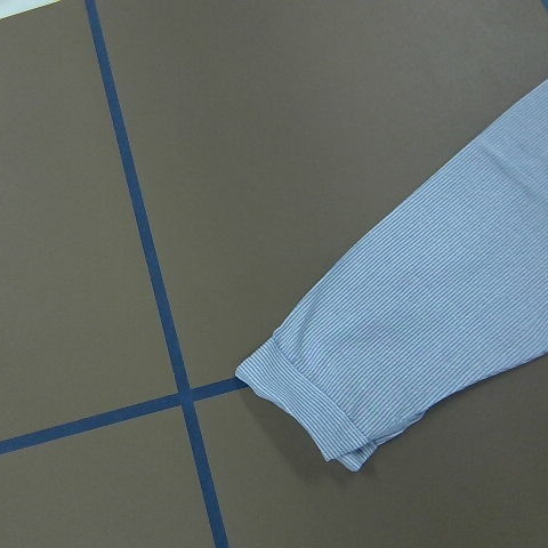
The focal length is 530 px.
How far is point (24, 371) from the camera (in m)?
0.440
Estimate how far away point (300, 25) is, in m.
0.489
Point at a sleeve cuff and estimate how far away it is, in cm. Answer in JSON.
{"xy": [267, 371], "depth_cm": 41.2}
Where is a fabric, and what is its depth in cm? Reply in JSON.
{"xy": [454, 291], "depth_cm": 42.0}
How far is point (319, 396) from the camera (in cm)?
40.1
